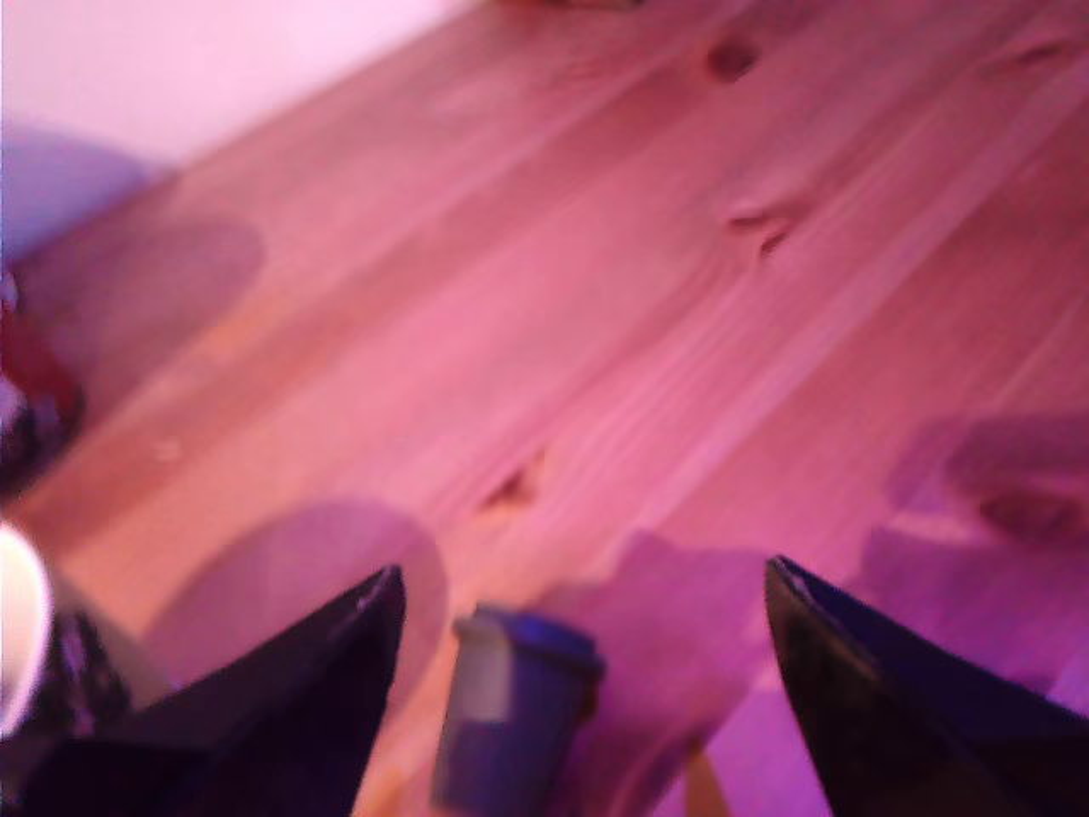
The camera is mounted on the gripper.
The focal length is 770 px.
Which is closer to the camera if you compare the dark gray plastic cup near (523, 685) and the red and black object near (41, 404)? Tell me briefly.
It's the dark gray plastic cup.
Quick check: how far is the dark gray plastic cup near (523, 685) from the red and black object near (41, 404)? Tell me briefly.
I'd say 0.219 meters.
